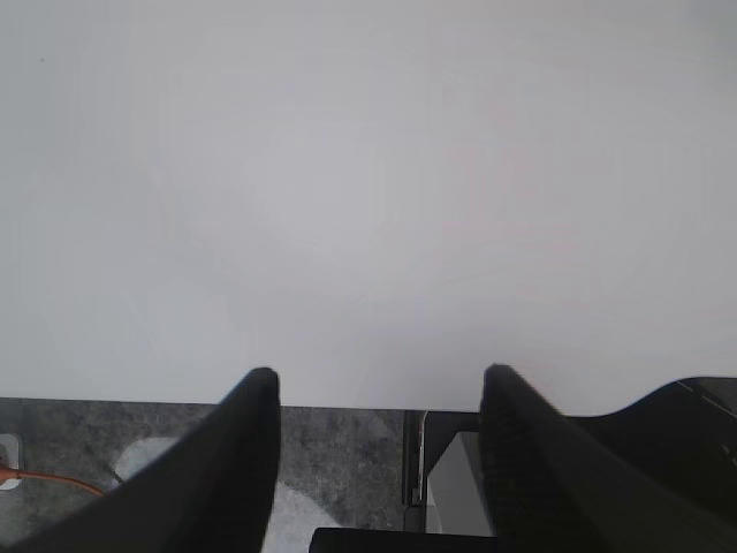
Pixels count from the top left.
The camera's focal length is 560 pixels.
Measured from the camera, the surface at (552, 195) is thirty-two centimetres away.
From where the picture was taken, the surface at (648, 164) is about thirty-two centimetres away.
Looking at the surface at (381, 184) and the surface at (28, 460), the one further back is the surface at (28, 460).
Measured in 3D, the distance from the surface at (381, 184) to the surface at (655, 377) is nineteen centimetres.
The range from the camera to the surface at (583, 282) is thirty-two centimetres.
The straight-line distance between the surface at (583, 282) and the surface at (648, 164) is eight centimetres.
